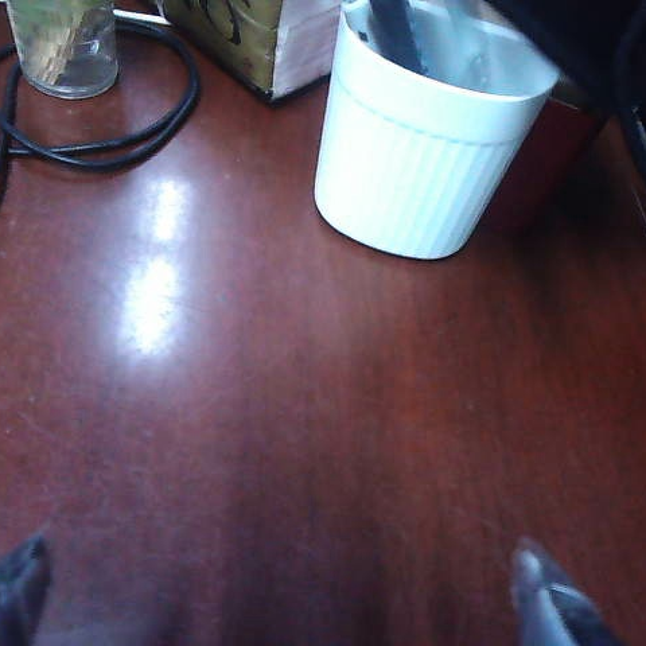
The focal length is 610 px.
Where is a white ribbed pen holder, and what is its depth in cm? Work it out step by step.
Position in the image: (419, 160)
Endpoints: (324, 117), (515, 152)
Size in pixels = sqrt((515 - 324)^2 + (152 - 117)^2) = 194 px
Real size: about 8.4 cm
Distance = focal length * real size / size in pixels = 610 * 8.4 / 194 = 26.4 cm
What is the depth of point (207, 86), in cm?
34.7
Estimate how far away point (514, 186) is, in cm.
29.8
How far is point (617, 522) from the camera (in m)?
0.252
